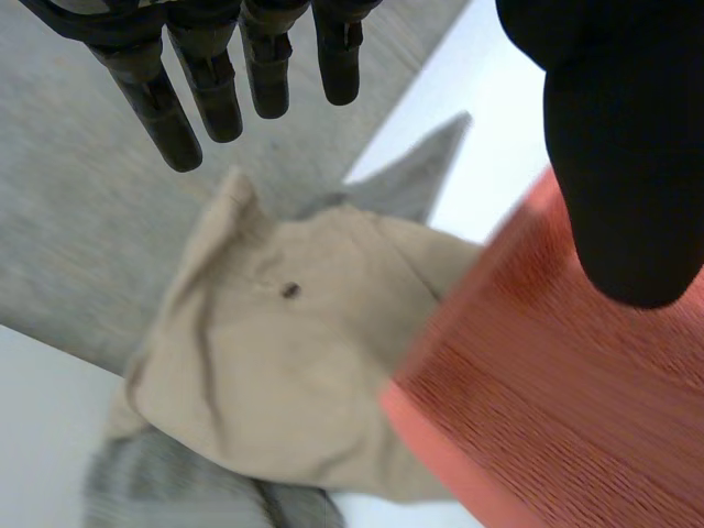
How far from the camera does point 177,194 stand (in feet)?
1.745

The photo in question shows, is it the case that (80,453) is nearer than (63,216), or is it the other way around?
(80,453)

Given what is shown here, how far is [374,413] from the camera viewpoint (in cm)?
21.6

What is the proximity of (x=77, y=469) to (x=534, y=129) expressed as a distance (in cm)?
48.4

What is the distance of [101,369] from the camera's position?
54.2 cm

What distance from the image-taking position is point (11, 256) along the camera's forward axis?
19.37 inches

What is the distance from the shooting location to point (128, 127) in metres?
0.497

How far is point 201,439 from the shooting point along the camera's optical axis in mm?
254

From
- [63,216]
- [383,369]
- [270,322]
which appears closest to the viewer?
[383,369]

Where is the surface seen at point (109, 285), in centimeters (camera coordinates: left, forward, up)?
(30.3, 53.3, -2.2)

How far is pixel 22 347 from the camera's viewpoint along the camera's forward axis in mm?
486

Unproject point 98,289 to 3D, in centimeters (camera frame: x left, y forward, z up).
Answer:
(31.5, 53.0, -2.7)

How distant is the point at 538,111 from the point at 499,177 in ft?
0.185

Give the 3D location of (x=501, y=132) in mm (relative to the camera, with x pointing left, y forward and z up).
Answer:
(-111, 323, 101)

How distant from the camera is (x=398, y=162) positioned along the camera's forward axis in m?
0.442

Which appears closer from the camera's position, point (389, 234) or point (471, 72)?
point (389, 234)

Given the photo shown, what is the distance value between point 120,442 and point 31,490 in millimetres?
114

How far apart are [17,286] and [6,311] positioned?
34 mm

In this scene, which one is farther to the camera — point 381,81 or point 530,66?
point 381,81

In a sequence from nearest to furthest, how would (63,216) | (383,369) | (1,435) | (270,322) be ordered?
1. (383,369)
2. (270,322)
3. (1,435)
4. (63,216)

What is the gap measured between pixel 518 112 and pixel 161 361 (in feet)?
1.008

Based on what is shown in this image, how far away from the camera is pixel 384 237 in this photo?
334 mm

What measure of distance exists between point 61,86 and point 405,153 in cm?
38.1
